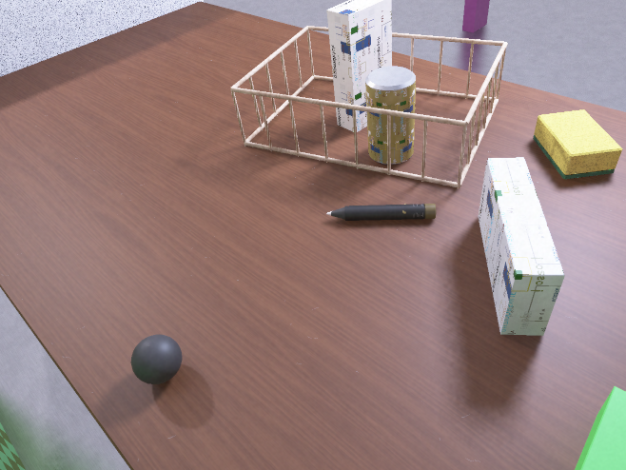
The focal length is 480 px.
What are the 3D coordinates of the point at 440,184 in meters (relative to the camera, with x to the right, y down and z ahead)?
(0.171, -0.068, 0.635)

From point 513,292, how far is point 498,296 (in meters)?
0.051

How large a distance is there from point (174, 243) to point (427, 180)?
1.124 feet

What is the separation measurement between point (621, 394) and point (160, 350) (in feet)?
1.258

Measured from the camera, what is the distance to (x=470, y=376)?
0.436m

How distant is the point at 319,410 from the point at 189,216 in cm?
33.4

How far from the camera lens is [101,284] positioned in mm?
576

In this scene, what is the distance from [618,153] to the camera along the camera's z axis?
593mm

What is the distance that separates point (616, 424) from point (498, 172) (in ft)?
0.858

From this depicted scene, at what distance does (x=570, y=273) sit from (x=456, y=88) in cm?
43.5

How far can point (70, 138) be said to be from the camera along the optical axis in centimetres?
84.8

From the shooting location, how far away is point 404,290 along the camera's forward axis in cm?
51.6

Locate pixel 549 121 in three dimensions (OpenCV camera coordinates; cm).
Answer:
(32.7, -15.7, 65.1)

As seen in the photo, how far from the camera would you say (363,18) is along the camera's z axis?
2.145ft

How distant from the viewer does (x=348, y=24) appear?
640mm

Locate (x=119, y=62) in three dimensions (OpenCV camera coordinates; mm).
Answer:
(-435, -389, 1082)

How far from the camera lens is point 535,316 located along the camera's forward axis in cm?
43.8

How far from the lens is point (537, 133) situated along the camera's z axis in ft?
2.215
